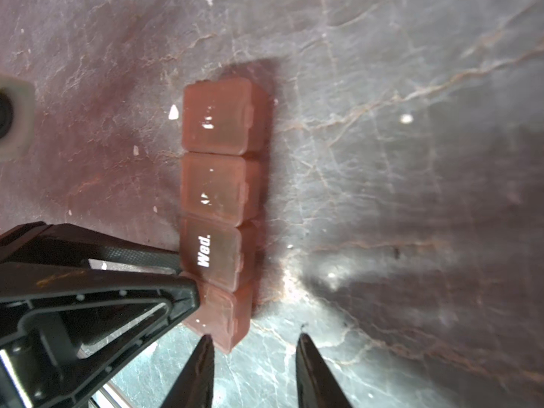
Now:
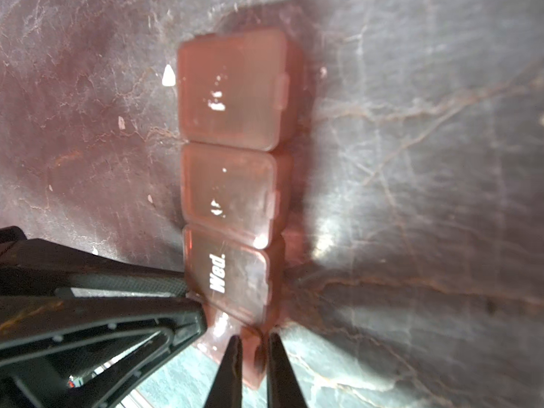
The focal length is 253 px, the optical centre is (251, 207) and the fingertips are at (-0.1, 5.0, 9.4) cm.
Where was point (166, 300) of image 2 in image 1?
[166, 276]
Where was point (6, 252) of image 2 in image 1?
[48, 229]
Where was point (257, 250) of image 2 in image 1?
[233, 228]
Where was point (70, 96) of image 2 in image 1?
[96, 134]
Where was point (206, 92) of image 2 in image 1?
[201, 116]
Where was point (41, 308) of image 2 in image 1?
[68, 274]
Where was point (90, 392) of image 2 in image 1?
[96, 358]
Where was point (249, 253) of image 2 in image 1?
[227, 231]
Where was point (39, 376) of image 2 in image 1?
[57, 338]
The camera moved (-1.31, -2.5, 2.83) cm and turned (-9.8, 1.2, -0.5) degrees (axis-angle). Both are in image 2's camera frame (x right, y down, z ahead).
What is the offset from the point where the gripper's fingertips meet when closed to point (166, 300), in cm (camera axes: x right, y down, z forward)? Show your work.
Match in image 1: (166, 276)
Lens distortion: small
Without the rotation = (166, 276) rotated by (9.8, -1.2, 0.5) degrees = (162, 231)
Disparity in y = 231 - 300 = -69 px
Pixels from centre = 231 - 207 = 24 px
Depth = (focal length * move down - pixels from centre * move ahead) / disparity = (253 * (-2.5) - 24 * 2.83) / (-69) = (-632.5 - 67.92) / (-69) = -700.42 / (-69) = 10.2 cm
Right of the camera ~ -3.4 cm
Down from the camera ~ 3.5 cm
From the fingertips = (right, down, depth) - fingertips = (-3.4, 3.5, 10.2) - (-0.1, 5.0, 9.4) = (-3.3, -1.5, 0.8) cm
Between the fingers? maybe
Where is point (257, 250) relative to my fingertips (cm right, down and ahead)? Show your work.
Match in image 1: (233, 228)
Lens distortion: small
Without the rotation = (233, 228) rotated by (9.8, -1.2, 0.5) degrees = (228, 184)
Disparity in y = 184 - 250 = -66 px
Pixels from centre = 184 - 207 = -23 px
Depth = (focal length * move down - pixels from centre * move ahead) / disparity = (253 * (-2.5) - (-23) * 2.83) / (-66) = (-632.5 - (-65.09)) / (-66) = -567.41 / (-66) = 8.6 cm
Right of the camera = (x - centre x) * depth / focal length = (257 - 251) * 8.6 / 253 = 0.2 cm
Down from the camera = (y - centre y) * depth / focal length = (250 - 207) * 8.6 / 253 = 1.5 cm
From the fingertips = (right, down, depth) - fingertips = (0.2, 1.5, 8.6) - (-0.1, 5.0, 9.4) = (0.3, -3.5, -0.8) cm
Between the fingers? no
